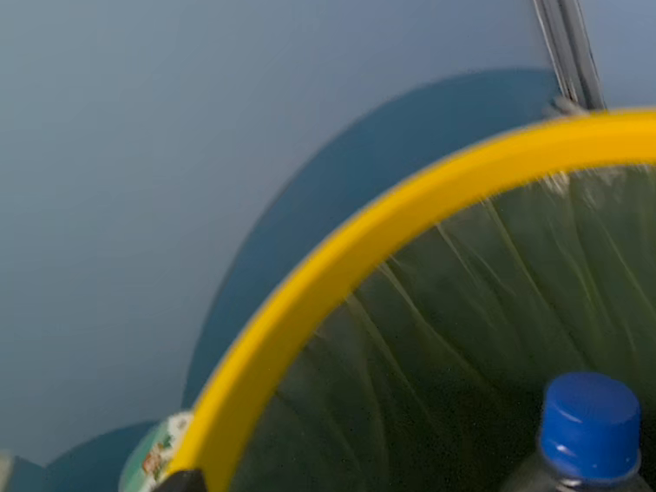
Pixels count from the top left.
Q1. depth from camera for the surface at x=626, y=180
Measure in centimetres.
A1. It's about 22.3 cm away.

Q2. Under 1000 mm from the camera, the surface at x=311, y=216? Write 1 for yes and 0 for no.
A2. 1

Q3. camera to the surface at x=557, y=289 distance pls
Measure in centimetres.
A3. Estimated at 25.5 cm.

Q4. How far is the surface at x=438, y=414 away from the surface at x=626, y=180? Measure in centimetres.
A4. It comes to 12.8 cm.

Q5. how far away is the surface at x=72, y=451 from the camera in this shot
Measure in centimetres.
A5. The camera is 70.0 cm from the surface at x=72, y=451.

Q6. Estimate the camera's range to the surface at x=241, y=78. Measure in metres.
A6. Estimated at 0.529 m.

